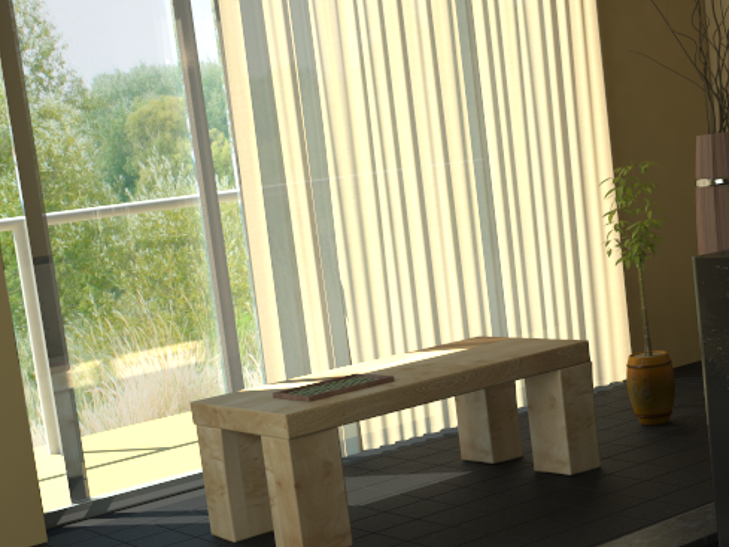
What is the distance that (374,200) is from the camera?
4.72 metres

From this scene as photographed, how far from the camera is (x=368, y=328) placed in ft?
15.4

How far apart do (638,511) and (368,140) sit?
1773 mm

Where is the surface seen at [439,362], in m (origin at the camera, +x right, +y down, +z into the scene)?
(0.22, 0.27, 3.97)

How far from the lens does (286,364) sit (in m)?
4.50

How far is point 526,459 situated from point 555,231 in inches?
48.6

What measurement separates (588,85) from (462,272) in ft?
3.30

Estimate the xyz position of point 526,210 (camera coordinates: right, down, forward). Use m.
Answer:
(0.63, -0.24, 5.12)

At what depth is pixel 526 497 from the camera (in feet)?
12.6

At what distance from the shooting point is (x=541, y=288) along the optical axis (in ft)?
17.0

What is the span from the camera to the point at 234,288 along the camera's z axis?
183 inches

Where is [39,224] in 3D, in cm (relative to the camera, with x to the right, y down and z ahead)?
(-103, -15, 420)

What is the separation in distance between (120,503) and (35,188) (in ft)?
3.48

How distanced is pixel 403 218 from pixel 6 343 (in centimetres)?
153

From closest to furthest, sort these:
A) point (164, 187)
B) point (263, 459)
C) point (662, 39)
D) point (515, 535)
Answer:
point (515, 535) → point (263, 459) → point (164, 187) → point (662, 39)

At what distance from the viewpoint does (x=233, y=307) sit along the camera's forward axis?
15.1ft

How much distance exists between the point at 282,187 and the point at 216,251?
0.33 metres

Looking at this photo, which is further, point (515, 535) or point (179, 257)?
point (179, 257)

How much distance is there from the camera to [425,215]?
4.83 meters

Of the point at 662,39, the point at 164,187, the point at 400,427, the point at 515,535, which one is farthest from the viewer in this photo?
the point at 662,39

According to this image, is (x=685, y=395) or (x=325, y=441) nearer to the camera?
(x=325, y=441)

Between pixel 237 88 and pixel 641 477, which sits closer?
pixel 641 477

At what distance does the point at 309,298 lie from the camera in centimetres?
454
